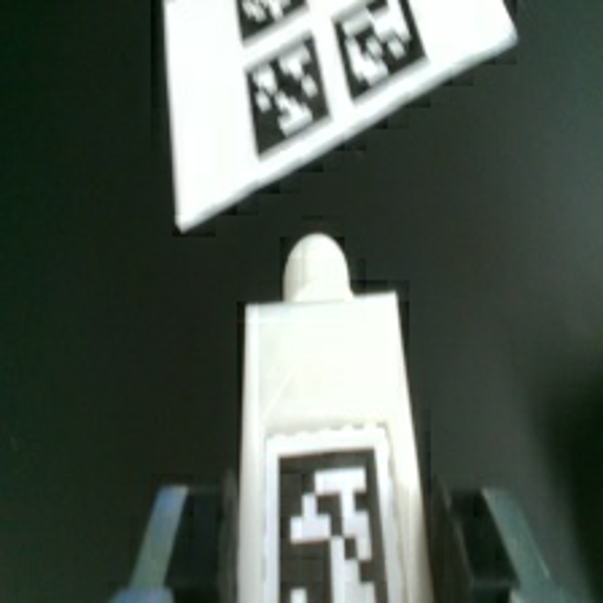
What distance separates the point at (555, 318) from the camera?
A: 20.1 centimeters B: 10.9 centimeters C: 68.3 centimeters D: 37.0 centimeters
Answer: A
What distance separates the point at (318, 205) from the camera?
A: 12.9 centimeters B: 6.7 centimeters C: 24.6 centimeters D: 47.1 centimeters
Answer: C
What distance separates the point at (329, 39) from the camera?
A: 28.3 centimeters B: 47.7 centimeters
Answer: A
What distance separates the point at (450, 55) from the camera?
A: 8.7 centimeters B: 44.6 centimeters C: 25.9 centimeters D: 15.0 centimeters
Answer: C
